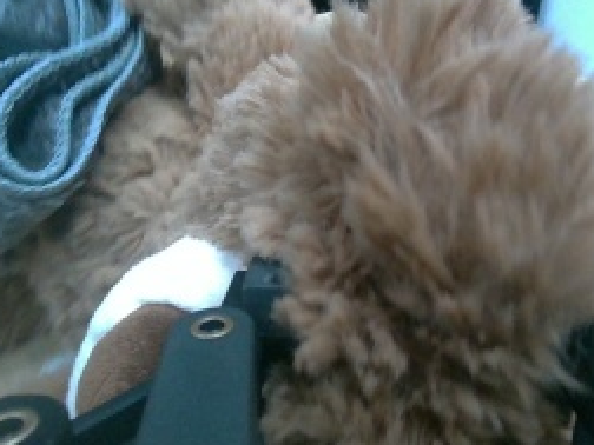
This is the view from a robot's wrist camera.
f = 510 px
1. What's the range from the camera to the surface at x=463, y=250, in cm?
About 7.1 centimeters from the camera.
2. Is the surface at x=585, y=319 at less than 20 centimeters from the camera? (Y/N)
Y
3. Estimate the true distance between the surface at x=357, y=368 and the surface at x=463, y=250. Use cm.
The distance is about 2.3 centimeters.
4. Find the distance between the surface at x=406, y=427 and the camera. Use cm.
The surface at x=406, y=427 sits about 7.3 centimeters away.
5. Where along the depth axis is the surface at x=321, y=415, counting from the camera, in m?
It's about 0.077 meters away.
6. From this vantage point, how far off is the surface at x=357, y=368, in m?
0.075 meters.
